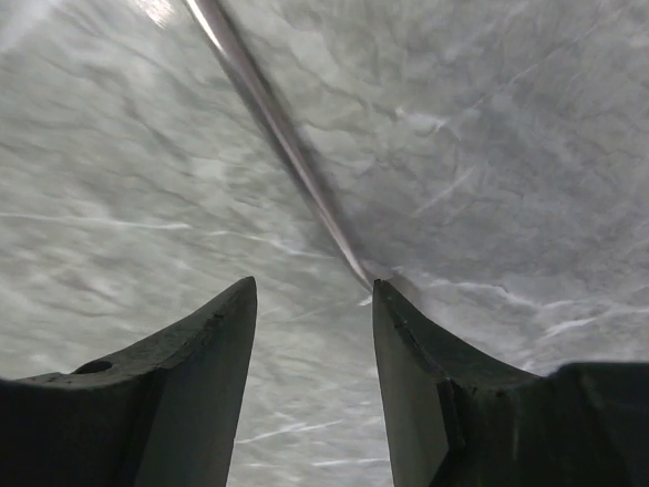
From the lens, pixel (440, 351) is about 86mm away.
In the depth comparison of pixel (88, 329) and pixel (148, 249), the closer one is pixel (148, 249).
The camera's distance to pixel (441, 71) comes out to 133mm.
From the camera's viewpoint, the farther of pixel (224, 248) and pixel (16, 69) is pixel (224, 248).
Taking depth into account, pixel (441, 71) and pixel (307, 334) are 132mm apart.
Pixel (307, 334) lies at roughly 211mm from the camera.
